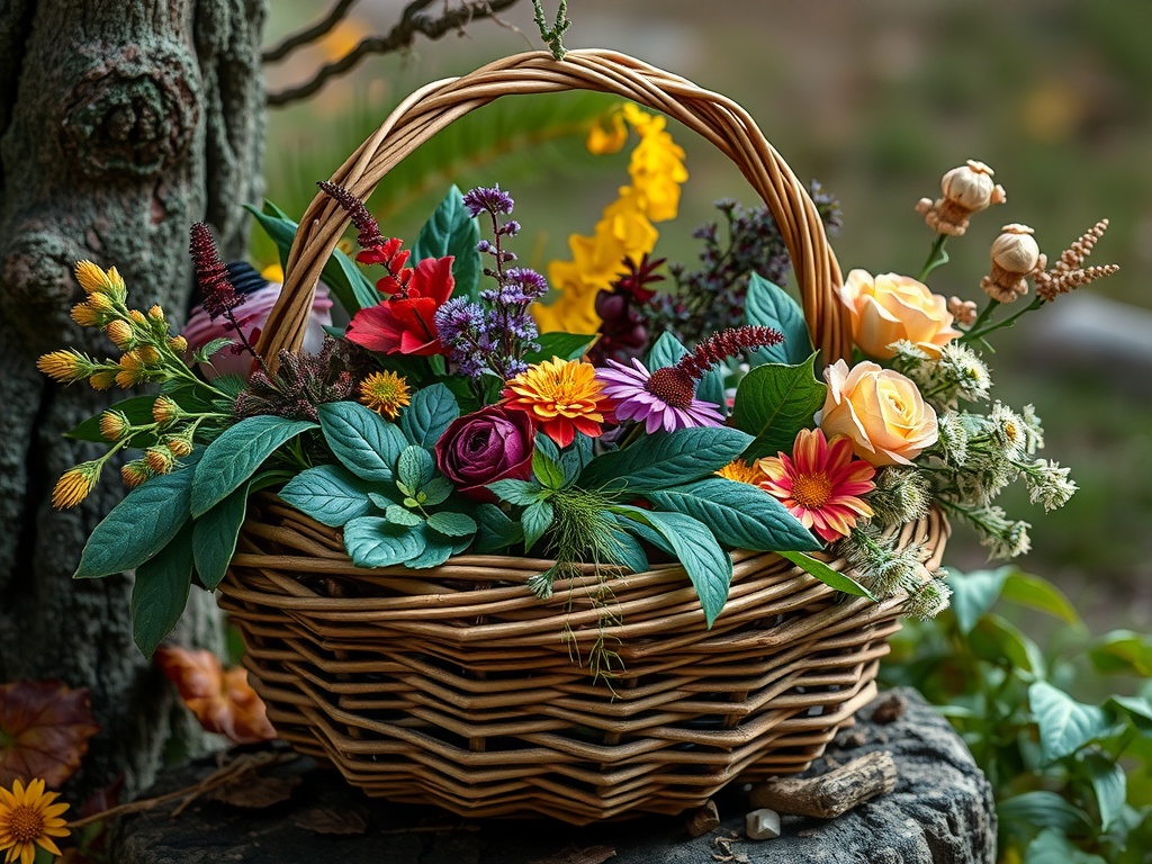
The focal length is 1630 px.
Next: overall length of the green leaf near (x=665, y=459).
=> 86 millimeters
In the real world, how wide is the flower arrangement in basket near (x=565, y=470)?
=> 486 millimeters
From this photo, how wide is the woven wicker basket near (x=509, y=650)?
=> 368 millimeters
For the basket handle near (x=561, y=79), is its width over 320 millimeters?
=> No
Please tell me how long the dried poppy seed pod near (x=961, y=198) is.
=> 44 millimeters
